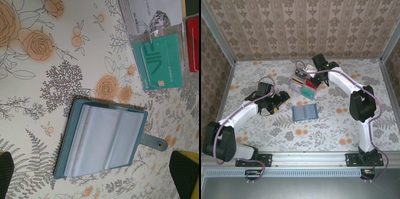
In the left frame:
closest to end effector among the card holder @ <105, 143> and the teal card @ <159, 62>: the card holder
